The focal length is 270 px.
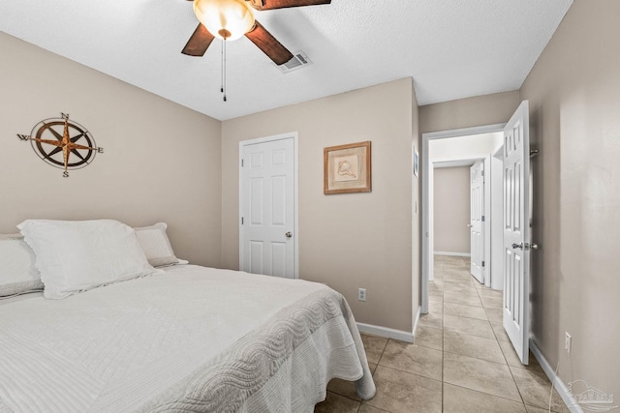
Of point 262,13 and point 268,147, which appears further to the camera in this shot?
point 268,147

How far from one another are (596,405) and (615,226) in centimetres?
90

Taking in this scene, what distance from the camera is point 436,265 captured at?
582cm

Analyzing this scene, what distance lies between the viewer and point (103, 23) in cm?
179

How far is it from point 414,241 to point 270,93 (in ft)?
6.87

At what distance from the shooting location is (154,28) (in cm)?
182

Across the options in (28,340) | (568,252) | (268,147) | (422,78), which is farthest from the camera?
(268,147)

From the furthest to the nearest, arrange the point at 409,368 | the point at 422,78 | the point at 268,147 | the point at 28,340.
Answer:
the point at 268,147
the point at 422,78
the point at 409,368
the point at 28,340

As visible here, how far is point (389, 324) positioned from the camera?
2527 mm

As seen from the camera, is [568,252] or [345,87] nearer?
[568,252]

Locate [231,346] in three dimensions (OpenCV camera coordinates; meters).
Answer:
(-0.29, 0.52, 0.99)

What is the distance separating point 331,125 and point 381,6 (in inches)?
50.6

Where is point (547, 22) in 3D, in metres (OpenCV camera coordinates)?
(1.57, -1.22, 1.76)

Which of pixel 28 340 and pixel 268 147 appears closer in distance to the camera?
pixel 28 340

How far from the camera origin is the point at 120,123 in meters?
2.52

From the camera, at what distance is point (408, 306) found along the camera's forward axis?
96.0 inches

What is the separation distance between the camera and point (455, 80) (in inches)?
99.6

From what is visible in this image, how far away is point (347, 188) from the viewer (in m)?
2.74

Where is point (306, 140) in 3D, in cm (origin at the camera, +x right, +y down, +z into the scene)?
(-4, -74, 299)

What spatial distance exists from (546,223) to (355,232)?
149cm

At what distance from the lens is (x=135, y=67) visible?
230 centimetres

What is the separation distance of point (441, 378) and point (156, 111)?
352 centimetres

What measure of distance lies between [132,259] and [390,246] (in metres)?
2.13
